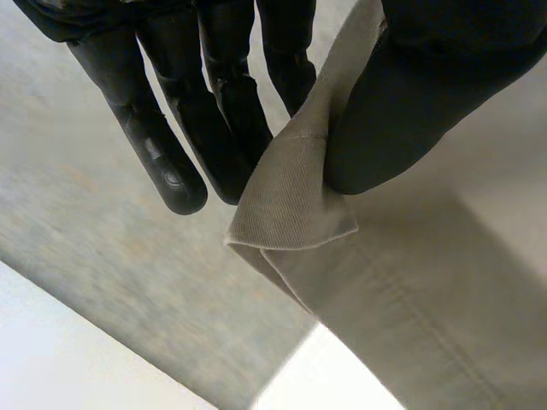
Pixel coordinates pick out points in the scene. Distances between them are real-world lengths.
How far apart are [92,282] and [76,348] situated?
0.131m

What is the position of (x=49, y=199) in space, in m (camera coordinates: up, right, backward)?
(0.017, -0.444, -0.659)

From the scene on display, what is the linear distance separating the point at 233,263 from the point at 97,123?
0.396 m

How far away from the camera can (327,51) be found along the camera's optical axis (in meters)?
0.719

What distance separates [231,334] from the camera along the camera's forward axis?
29.18 inches

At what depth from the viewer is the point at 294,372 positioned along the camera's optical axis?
0.715 m

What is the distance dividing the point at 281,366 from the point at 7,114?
765mm

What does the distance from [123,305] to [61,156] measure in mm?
325

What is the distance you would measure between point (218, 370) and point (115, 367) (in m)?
0.215

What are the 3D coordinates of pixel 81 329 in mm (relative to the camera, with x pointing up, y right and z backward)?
(-242, -383, -661)

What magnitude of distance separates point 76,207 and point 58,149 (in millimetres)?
118

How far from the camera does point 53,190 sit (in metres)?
0.658

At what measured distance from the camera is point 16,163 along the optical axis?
2.109 ft

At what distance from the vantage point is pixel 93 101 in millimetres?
651

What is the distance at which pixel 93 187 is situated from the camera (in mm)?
670

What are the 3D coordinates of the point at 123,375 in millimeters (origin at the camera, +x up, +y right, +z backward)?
(-321, -288, -635)

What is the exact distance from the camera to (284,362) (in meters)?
0.765

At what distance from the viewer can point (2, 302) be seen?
581 mm

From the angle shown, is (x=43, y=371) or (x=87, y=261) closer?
(x=43, y=371)

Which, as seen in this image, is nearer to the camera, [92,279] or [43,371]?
[43,371]
